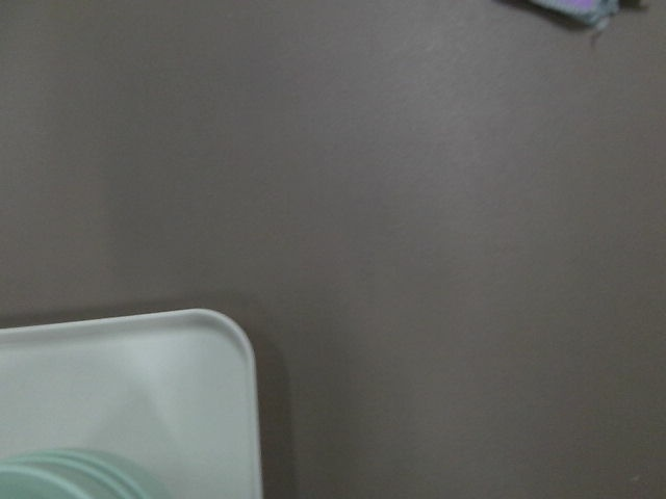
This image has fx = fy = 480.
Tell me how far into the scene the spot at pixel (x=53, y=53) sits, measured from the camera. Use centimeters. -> 32.2 cm
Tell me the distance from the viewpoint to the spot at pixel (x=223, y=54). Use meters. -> 0.314 m
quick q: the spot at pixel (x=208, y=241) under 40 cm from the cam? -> Yes
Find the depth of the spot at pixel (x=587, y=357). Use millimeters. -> 275 mm
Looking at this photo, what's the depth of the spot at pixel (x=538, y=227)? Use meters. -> 0.287 m
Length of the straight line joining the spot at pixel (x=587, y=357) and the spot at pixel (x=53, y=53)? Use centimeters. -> 38.8 cm
